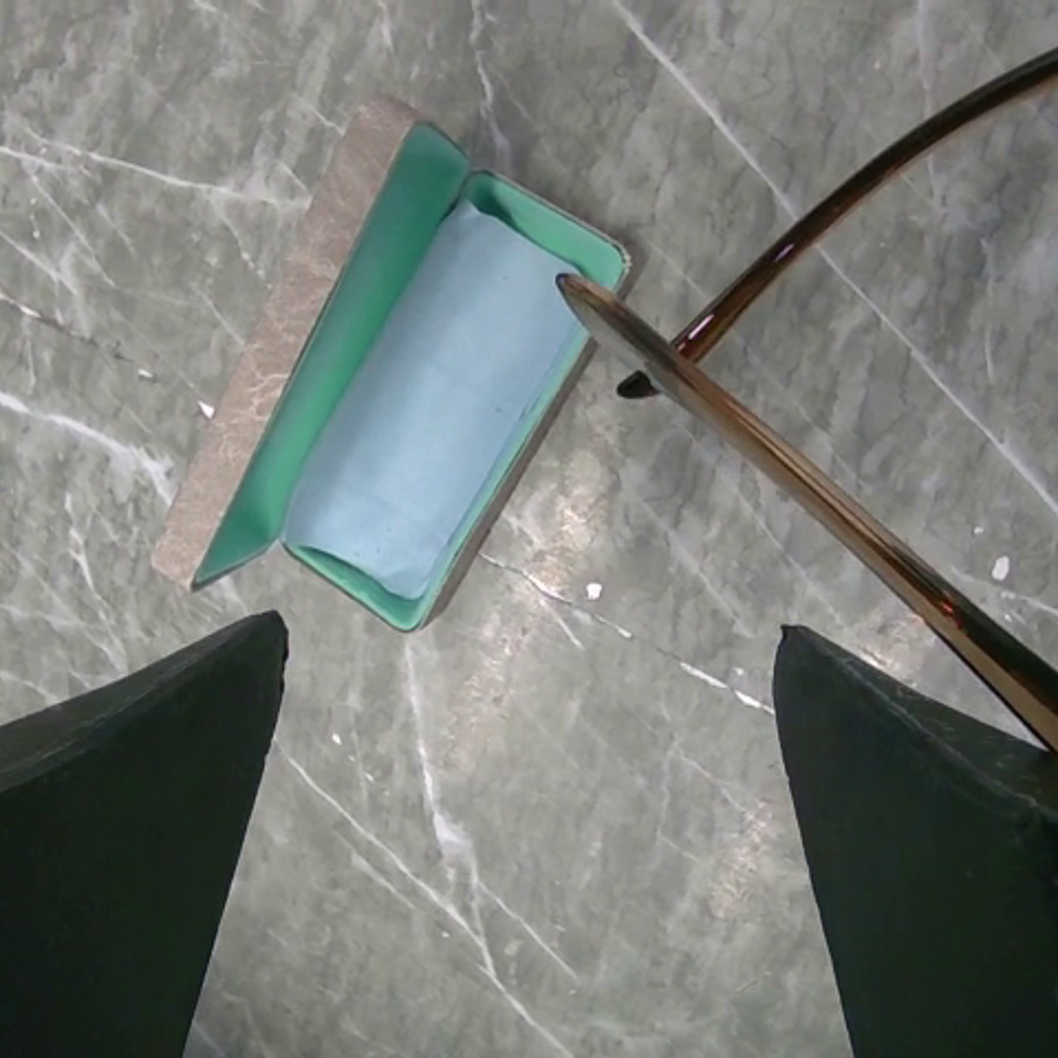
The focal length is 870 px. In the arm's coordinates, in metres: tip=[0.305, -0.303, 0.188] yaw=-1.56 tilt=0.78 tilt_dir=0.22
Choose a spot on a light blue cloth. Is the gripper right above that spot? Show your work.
Light blue cloth: pixel (468, 351)
Spot straight below the gripper: (645, 527)
Gap right in the picture ≈ -0.063 m
Gap up in the picture ≈ 0.063 m
Picture right, in the arm's axes = (cos(yaw), sin(yaw)) = (cos(-1.56), sin(-1.56)) = (0.011, -1.000)
Picture up, in the arm's axes = (-sin(yaw), cos(yaw)) = (1.000, 0.011)
Move = gap right × picture right + gap up × picture up = -0.063 × (0.011, -1.000) + 0.063 × (1.000, 0.011) = (0.062, 0.064) m
Goal = tip + move = (0.305, -0.303) + (0.062, 0.064) = (0.367, -0.239) m
Length of the move = √(0.062² + 0.064²) = 0.089 m
Lined up (within 0.02 m)? 0.089 ≥ 0.02, so no
